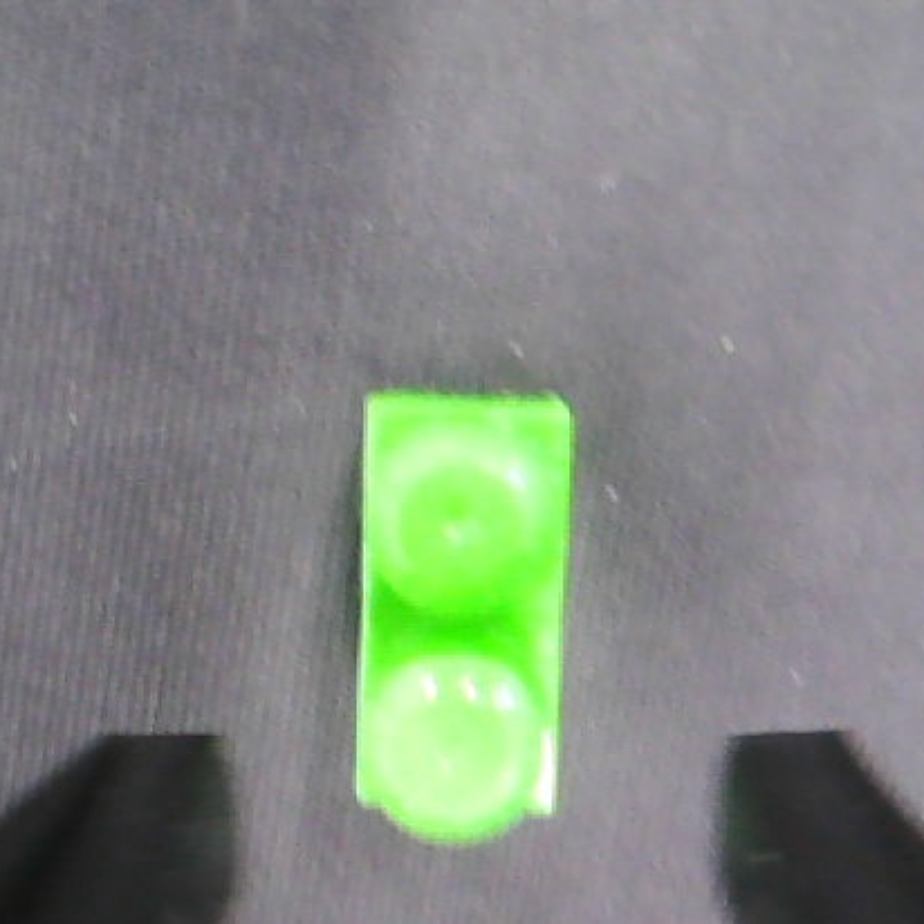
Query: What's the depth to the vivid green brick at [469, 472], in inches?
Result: Roughly 6.0 inches
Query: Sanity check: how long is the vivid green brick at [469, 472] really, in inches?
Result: Roughly 2.5 inches
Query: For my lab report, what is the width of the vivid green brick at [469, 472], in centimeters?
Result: Roughly 2.9 centimeters
